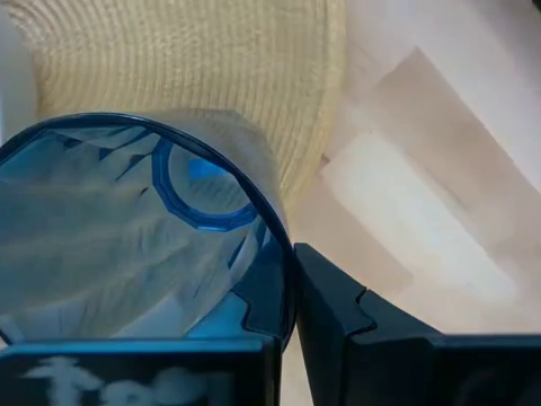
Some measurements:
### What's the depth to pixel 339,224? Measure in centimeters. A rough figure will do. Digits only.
23

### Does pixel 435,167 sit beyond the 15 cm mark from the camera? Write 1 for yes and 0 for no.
1

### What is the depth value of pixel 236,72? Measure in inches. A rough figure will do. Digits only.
8

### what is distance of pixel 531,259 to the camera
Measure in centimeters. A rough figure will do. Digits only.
23

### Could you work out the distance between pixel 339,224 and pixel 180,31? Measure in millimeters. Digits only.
145

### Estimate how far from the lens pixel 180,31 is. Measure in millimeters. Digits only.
195

